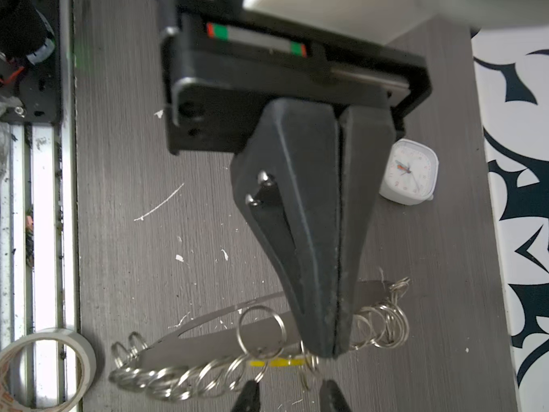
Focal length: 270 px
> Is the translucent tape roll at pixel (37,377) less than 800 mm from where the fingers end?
yep
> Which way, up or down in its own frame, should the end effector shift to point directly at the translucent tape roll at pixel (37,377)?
down
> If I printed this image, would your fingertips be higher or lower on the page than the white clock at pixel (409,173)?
lower
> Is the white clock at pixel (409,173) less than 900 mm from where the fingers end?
yep
